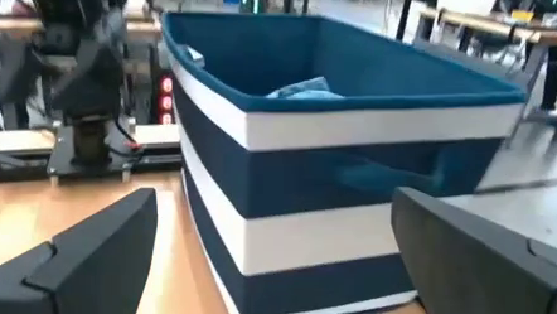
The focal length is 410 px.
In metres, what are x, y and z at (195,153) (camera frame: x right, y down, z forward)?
(-0.087, -0.004, 0.426)

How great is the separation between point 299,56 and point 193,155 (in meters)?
0.291

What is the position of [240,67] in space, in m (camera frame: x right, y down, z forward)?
(-0.060, -0.140, 0.629)

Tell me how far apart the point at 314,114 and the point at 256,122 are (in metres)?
0.041

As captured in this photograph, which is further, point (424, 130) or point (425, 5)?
point (425, 5)

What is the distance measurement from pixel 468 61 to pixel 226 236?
3.229 metres

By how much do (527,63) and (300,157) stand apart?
311.6cm

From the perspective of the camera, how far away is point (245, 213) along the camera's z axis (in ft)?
1.038

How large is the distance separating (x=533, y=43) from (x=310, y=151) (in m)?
3.020

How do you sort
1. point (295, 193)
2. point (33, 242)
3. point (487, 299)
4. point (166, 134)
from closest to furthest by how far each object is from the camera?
point (487, 299) < point (295, 193) < point (33, 242) < point (166, 134)

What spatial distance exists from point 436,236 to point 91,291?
0.069 m

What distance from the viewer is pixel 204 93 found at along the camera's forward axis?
31.8 centimetres

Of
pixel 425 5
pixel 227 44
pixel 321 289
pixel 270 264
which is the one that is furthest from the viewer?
pixel 425 5

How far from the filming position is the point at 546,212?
2.353 m

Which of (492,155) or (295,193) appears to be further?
(492,155)

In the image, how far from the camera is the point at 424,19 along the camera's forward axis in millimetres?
3681

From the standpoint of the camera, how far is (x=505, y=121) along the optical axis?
361 mm

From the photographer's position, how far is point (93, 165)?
24.13 inches

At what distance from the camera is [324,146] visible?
0.987 feet

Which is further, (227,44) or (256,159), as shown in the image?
(227,44)

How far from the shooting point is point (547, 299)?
65 millimetres

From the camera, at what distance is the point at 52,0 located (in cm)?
36.2

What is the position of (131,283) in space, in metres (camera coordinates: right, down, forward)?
(-0.032, 0.027, 0.086)
